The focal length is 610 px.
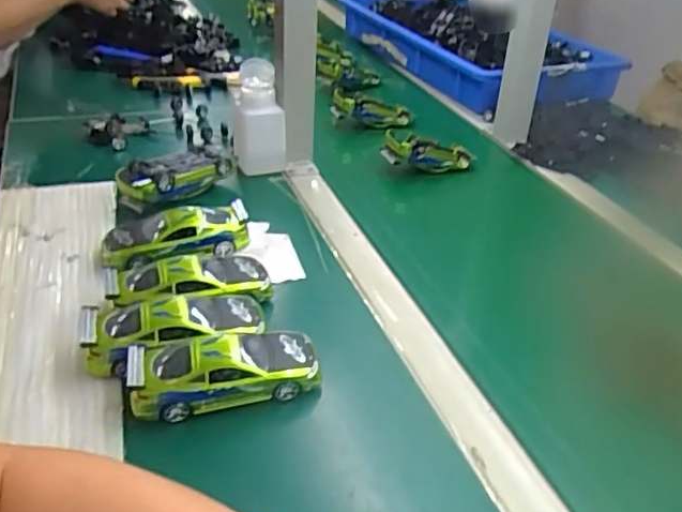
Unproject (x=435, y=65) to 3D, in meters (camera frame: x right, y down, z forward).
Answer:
(0.172, -0.346, 1.081)

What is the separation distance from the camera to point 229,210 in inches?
24.80

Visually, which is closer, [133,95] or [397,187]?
[397,187]

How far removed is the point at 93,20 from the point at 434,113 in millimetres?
629

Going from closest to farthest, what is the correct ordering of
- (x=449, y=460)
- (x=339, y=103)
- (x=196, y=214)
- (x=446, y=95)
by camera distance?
1. (x=449, y=460)
2. (x=196, y=214)
3. (x=339, y=103)
4. (x=446, y=95)

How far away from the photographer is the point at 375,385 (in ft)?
1.601

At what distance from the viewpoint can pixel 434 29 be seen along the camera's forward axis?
1.081 metres

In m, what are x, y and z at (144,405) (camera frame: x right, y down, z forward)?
(-0.130, 0.100, 0.440)

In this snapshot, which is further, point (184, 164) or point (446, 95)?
point (446, 95)

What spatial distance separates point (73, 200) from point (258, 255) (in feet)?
0.765

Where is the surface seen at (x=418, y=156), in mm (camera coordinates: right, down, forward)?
(102, -130, 787)

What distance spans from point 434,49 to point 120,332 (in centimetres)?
79.1

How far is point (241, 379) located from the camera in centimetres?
44.8

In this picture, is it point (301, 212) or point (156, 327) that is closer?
point (156, 327)

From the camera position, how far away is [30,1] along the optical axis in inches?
42.73

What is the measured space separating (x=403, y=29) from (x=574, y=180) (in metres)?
0.520

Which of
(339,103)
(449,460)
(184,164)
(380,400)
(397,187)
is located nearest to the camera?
(449,460)

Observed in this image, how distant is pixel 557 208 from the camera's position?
0.749 metres

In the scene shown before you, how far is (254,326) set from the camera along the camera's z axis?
0.503 meters

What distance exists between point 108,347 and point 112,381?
0.026 metres

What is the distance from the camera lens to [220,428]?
1.510ft

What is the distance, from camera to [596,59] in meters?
1.022

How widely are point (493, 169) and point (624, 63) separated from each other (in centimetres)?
42.1
